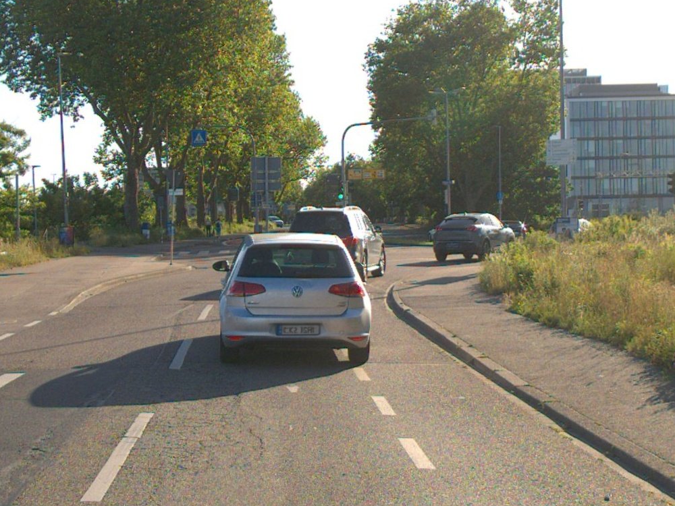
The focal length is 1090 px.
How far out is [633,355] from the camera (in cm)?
1249

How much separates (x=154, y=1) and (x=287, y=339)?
188 ft

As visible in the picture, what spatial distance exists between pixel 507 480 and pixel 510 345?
272 inches

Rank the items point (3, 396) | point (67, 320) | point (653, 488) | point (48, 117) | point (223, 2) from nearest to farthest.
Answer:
point (653, 488) < point (3, 396) < point (67, 320) < point (223, 2) < point (48, 117)

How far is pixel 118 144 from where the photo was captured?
72421mm

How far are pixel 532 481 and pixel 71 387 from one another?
528 cm

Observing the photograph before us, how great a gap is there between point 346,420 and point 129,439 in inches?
74.2

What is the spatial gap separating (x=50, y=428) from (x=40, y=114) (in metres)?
67.9

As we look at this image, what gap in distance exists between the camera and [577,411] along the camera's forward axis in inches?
367

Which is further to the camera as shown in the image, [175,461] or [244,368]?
[244,368]

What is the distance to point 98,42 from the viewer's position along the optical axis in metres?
62.6

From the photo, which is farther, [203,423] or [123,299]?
[123,299]

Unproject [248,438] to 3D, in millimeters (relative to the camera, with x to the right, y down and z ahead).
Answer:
(-663, 1306, 8051)

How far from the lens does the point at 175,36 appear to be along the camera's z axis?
210 ft

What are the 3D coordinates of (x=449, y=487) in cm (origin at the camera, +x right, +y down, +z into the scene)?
(68, 136, 670)

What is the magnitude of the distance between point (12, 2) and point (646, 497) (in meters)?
70.3

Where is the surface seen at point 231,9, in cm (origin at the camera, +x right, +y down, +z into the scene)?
(-640, -1397, 6500)

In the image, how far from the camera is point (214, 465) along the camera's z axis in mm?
7178

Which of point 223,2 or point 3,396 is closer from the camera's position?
point 3,396

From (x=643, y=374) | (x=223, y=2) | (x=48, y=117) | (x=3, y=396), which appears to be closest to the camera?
(x=3, y=396)

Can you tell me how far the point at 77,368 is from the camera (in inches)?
476

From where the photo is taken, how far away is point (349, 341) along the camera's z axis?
468 inches

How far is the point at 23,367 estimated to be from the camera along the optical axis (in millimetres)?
12276
